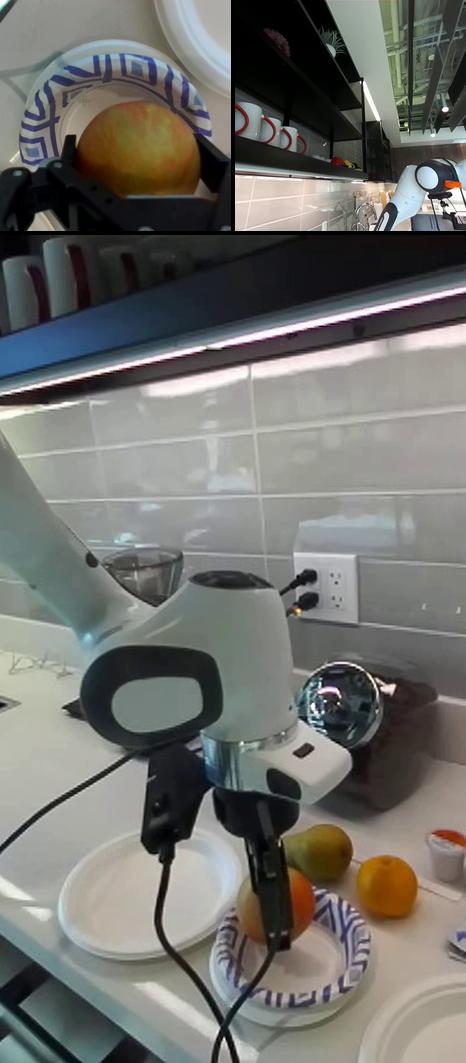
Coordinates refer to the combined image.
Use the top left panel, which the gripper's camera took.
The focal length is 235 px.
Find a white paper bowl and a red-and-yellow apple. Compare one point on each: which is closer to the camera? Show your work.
White paper bowl: at (44, 125), depth ~ 19.5 cm
Red-and-yellow apple: at (140, 151), depth ~ 12.0 cm
Compare the depths: 12.0 < 19.5
Closer to the camera: red-and-yellow apple
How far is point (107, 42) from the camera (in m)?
0.18
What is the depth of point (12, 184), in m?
0.10
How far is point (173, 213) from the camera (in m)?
0.09
